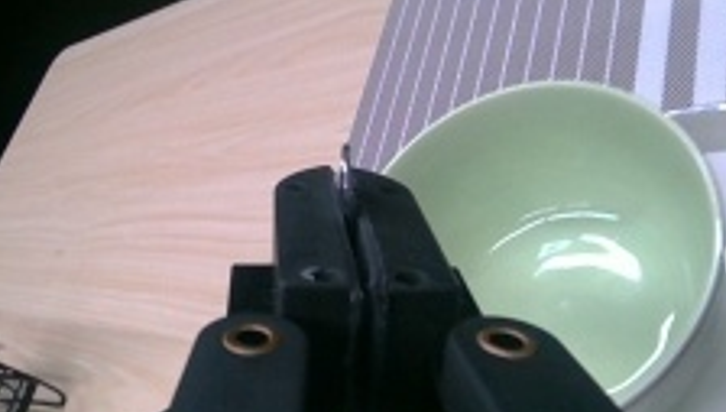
Of the two, the surface at (539,361) and the surface at (30,235), the farther is the surface at (30,235).
In terms of distance to the camera, between the surface at (30,322) and the surface at (601,30) the larger belongs to the surface at (30,322).
The depth at the surface at (309,72) is 45.4 centimeters.
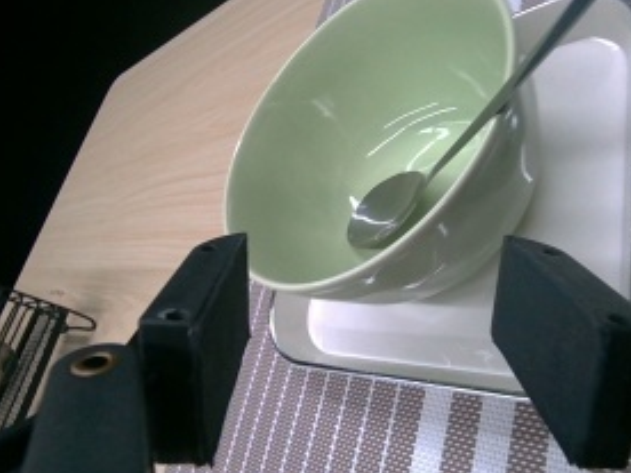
Of the two, the surface at (24,369) and the surface at (8,199), the farther is the surface at (8,199).
In terms of distance to the camera, between the surface at (458,341) and the surface at (488,142) the larger belongs to the surface at (458,341).
The depth at the surface at (613,58) is 18.0 centimeters.
